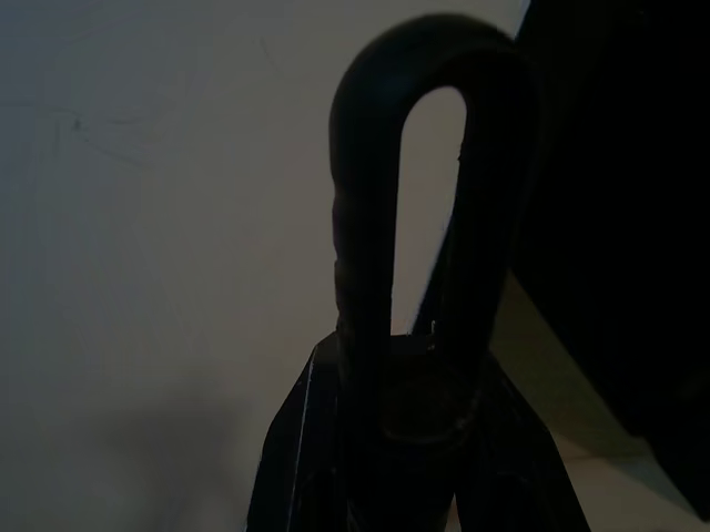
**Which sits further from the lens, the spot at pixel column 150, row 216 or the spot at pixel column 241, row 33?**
spot at pixel column 150, row 216

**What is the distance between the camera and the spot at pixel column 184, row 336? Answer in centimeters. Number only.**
32.5

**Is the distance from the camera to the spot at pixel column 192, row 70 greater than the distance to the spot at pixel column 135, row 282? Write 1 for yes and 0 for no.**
0

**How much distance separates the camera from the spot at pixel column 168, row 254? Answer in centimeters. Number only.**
28.8

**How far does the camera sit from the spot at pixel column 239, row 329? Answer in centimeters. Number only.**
33.1

